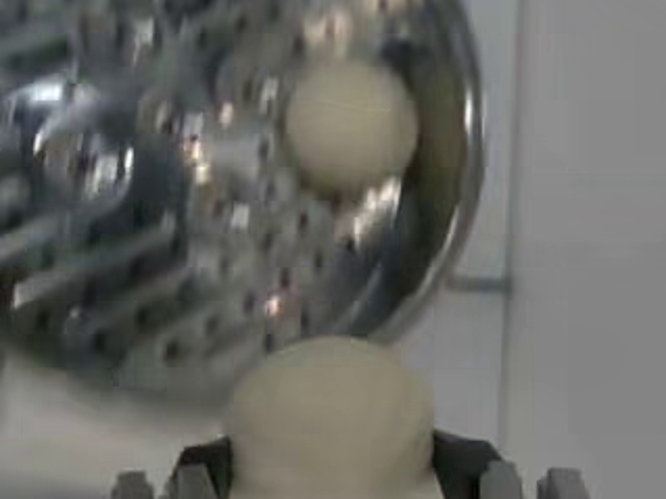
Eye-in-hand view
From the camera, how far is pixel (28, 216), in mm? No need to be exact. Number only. 322
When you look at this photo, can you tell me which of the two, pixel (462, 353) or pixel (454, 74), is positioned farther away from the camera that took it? pixel (462, 353)
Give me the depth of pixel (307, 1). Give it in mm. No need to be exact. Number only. 408
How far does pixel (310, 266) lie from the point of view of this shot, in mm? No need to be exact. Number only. 382
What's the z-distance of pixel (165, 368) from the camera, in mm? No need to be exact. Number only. 338
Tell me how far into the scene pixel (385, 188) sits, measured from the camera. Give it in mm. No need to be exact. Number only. 386
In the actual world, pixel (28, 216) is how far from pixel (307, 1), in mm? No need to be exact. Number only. 201
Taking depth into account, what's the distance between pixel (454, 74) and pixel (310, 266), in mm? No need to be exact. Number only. 127
